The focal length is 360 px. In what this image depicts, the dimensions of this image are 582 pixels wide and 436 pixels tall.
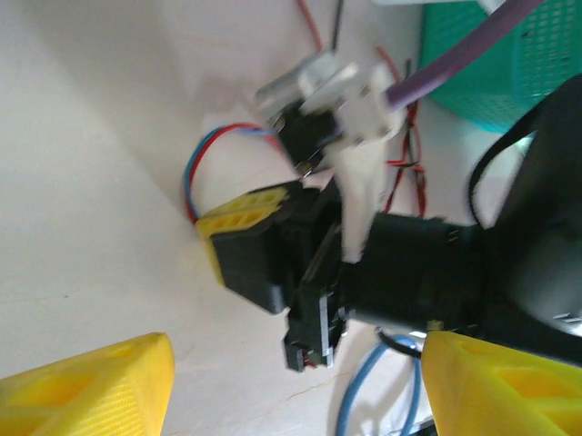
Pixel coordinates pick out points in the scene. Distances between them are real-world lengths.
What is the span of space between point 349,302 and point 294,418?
18.2 centimetres

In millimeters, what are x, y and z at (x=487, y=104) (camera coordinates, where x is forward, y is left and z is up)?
(349, -193, 112)

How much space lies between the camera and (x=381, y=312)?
0.160 metres

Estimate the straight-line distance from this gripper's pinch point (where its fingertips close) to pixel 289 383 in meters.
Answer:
0.218

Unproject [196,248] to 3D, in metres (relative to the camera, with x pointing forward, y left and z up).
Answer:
(0.225, 0.060, -0.019)

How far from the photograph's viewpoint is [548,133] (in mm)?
94

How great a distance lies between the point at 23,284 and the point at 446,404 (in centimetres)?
18.3

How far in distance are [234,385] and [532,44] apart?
22.36 inches

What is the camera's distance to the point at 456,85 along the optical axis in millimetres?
350

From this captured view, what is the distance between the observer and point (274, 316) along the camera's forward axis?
27.1 cm

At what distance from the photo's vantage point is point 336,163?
132 mm

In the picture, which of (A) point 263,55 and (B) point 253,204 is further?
(A) point 263,55

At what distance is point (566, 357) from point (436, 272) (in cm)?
5.2

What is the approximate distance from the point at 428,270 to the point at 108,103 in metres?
0.178

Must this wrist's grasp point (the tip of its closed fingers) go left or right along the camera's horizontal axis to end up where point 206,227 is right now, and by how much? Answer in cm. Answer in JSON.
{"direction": "left", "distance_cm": 4.9}

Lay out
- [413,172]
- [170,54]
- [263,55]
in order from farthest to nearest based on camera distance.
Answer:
[413,172], [263,55], [170,54]

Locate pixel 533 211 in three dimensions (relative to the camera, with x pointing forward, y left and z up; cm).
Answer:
(9.4, -6.4, 0.2)

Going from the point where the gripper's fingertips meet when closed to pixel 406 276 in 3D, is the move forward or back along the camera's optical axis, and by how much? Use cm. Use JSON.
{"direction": "forward", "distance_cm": 5.9}

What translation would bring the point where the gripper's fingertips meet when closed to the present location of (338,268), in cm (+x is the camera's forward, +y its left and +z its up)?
(6.0, -1.9, 1.3)

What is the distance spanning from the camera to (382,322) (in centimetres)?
16.4

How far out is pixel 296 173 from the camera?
0.459 ft

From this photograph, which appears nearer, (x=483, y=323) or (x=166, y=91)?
(x=483, y=323)

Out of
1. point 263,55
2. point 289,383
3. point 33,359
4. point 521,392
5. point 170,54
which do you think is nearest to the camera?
point 521,392

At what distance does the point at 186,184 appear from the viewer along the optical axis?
0.216m

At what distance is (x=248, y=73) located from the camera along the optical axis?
242 millimetres

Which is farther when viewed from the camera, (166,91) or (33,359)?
(166,91)

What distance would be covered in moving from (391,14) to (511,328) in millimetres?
322
